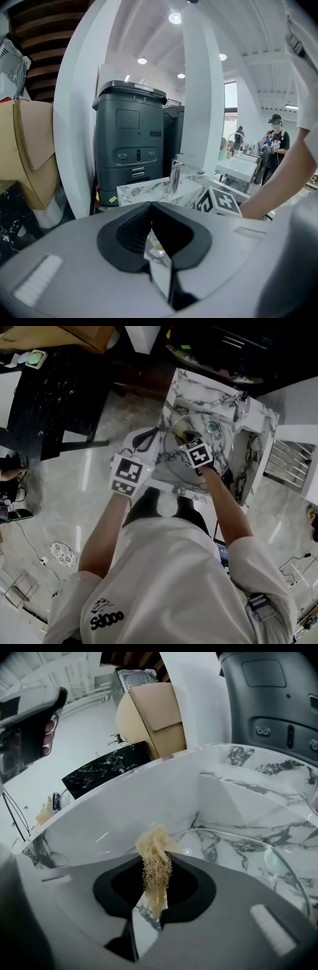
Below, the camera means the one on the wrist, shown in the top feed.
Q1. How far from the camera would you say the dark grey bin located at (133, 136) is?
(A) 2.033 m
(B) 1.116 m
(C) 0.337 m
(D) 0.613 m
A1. D

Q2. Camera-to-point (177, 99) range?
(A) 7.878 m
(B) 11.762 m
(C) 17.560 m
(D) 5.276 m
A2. D

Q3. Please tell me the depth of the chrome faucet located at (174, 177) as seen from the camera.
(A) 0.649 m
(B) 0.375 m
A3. B

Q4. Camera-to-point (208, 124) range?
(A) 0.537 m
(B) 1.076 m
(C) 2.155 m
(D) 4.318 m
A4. A

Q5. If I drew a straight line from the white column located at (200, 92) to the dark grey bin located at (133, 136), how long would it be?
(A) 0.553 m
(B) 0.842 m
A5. A

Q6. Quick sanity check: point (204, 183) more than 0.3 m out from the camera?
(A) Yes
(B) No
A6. A

